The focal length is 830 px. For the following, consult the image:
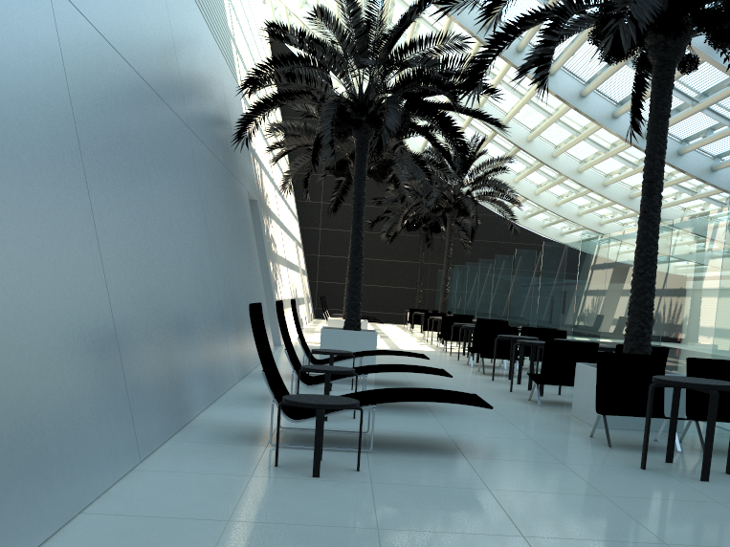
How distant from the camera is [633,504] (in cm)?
544

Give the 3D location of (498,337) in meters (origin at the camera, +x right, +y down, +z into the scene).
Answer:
(2.23, 1.06, 13.86)

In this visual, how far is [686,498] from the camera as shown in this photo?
572 cm

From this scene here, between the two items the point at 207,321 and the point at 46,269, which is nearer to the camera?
the point at 46,269

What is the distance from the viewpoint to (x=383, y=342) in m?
23.2

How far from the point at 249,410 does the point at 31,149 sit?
4381 mm

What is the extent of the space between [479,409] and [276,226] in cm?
1506

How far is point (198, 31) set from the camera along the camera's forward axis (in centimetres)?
1368

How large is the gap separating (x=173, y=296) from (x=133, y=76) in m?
2.03

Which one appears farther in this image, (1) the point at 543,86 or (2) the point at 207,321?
(2) the point at 207,321

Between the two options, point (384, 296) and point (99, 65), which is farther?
point (384, 296)

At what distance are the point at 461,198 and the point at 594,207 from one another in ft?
21.2

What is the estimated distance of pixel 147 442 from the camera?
6081 mm

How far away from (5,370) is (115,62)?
419 cm

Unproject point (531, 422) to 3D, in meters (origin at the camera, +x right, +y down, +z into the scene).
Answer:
(1.86, 1.65, 9.15)

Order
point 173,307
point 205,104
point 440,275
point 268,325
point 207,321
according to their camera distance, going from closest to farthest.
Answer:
point 173,307 < point 207,321 < point 205,104 < point 268,325 < point 440,275

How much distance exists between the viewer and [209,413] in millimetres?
8277

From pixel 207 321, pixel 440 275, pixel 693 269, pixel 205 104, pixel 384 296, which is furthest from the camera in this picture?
pixel 384 296

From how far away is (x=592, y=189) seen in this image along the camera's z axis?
27467 millimetres

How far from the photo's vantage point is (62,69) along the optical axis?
19.0ft

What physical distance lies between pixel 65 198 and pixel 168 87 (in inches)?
193

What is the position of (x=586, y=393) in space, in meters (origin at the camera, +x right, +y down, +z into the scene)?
(2.56, 1.38, 9.50)

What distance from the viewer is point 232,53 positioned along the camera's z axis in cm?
1931
